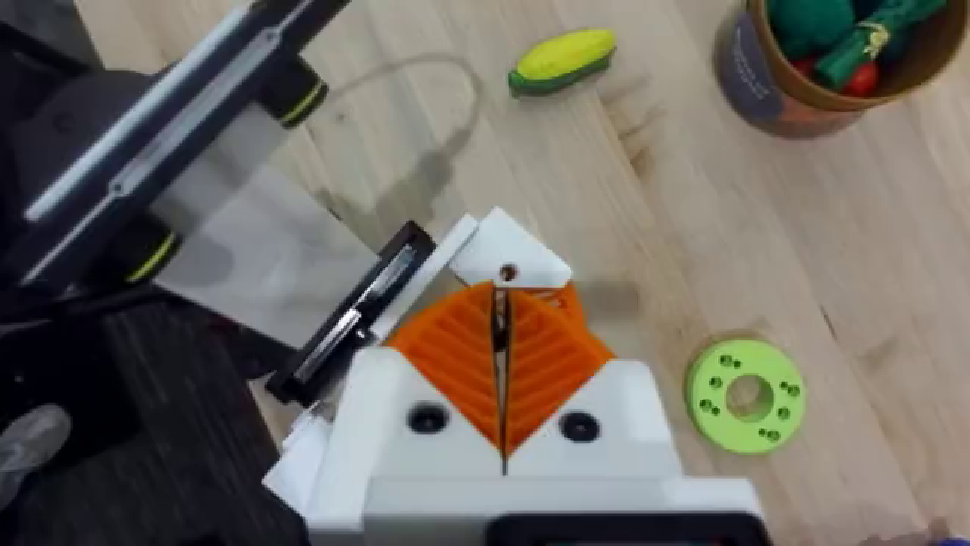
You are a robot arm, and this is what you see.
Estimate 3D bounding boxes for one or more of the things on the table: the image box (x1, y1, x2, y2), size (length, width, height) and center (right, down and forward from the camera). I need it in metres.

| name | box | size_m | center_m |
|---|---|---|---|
| lime green plastic ring | [687, 340, 806, 455] | [0.092, 0.086, 0.019] | [0.206, 0.097, 0.442] |

